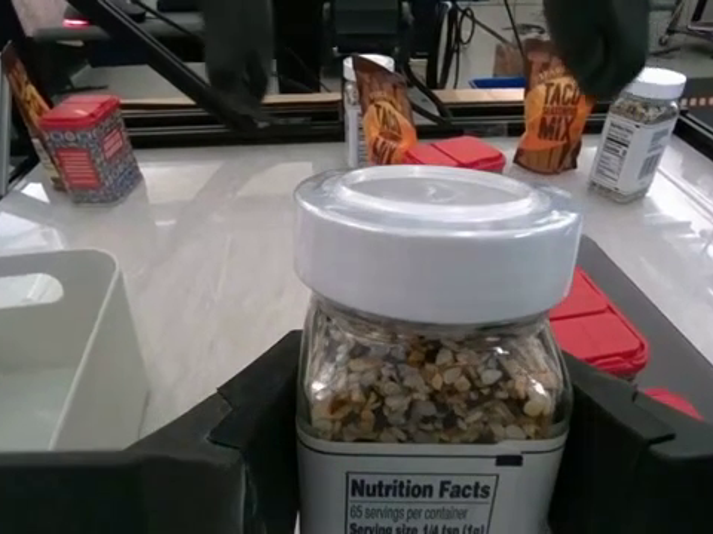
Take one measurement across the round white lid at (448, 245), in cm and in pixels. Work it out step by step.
Actual size ≈ 4.3 cm
Endpoints: (294, 239), (576, 250)
Size in the image = √((576 − 294)² + (250 − 239)²) = 282 px
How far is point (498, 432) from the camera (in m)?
0.071
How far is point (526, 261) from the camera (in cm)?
6.7
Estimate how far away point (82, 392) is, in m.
0.187
